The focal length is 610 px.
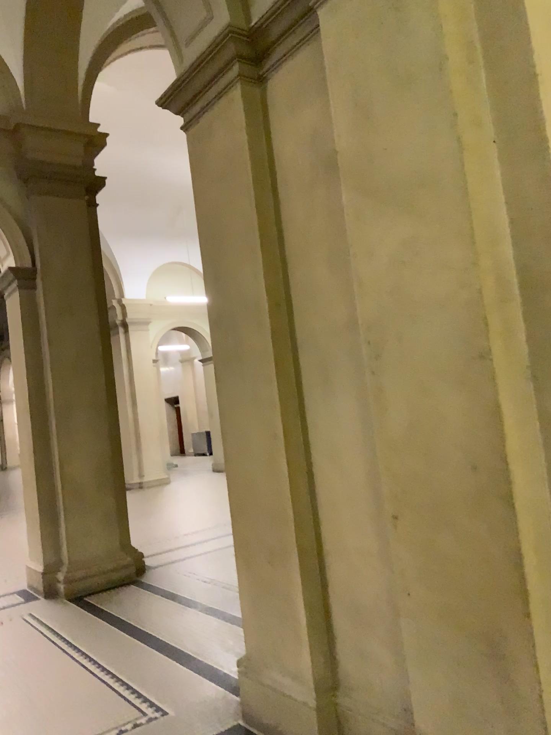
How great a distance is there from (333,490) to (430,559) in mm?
607

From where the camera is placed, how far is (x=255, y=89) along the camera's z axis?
280 centimetres

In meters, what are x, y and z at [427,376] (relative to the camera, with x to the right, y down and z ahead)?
(0.51, 0.06, 2.03)

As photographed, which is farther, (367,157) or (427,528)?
(367,157)

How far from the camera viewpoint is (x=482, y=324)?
190 centimetres

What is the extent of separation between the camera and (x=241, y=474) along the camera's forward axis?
2949 millimetres

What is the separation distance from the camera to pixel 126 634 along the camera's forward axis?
4.31 m

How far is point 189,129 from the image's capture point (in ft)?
10.6

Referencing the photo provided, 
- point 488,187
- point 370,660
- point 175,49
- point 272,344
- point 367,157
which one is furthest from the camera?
point 175,49

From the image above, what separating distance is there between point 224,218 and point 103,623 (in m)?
3.30

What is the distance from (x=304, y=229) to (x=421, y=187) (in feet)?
2.44

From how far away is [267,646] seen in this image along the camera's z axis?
2883 millimetres

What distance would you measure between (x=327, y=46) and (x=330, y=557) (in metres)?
2.07

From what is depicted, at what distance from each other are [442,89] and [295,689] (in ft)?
8.07

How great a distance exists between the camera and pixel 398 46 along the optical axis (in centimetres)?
205

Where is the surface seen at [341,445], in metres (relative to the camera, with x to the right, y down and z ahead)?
(0.28, 0.35, 2.51)

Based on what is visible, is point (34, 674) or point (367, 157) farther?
point (34, 674)

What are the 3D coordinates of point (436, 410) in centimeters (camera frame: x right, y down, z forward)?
(53, 17, 201)

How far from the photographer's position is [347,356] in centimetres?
243

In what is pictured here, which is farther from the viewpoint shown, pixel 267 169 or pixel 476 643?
pixel 267 169

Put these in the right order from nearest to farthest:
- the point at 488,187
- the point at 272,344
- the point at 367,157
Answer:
the point at 488,187
the point at 367,157
the point at 272,344

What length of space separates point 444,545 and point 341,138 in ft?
4.92

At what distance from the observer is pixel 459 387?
194 cm
